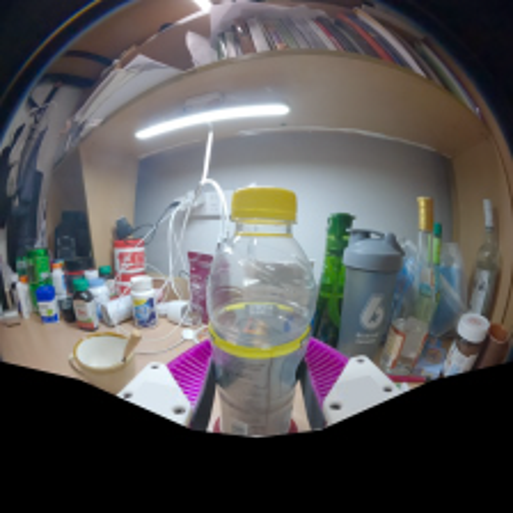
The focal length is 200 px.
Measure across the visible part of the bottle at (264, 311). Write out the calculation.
Actual span ≈ 4.9 cm
Edges: (209, 311), (312, 311)
Span in the image = 312 - 209 = 103 px
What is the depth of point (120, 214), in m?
0.513
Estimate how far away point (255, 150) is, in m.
0.561
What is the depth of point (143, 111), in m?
0.260
